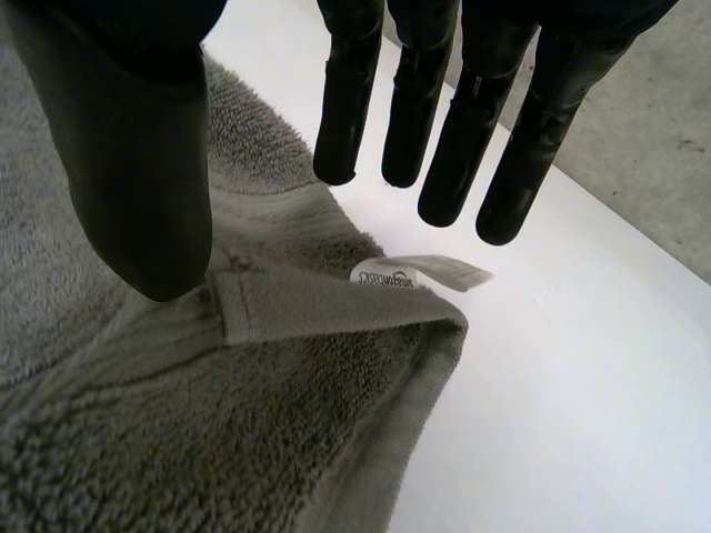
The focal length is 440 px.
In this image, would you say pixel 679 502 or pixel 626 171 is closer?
pixel 679 502

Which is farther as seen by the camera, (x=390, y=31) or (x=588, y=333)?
(x=390, y=31)

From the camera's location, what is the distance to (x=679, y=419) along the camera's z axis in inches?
13.31

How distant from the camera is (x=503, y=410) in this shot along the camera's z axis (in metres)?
0.27

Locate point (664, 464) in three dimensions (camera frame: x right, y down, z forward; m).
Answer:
(0.217, 0.140, 0.300)

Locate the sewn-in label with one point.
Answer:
(447, 270)

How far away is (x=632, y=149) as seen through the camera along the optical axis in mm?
537

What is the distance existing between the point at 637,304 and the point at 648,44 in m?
0.30

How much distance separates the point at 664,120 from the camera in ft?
1.67

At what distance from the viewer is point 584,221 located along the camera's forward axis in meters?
0.50

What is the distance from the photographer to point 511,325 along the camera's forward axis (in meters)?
0.32

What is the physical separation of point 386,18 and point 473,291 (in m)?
0.50

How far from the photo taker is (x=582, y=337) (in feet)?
1.15

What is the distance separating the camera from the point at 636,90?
1.692 feet

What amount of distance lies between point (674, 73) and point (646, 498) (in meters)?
0.46

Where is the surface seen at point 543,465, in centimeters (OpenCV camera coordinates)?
(11.3, 12.0, 25.6)

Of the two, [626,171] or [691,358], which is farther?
[626,171]

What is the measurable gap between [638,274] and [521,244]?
0.554 feet
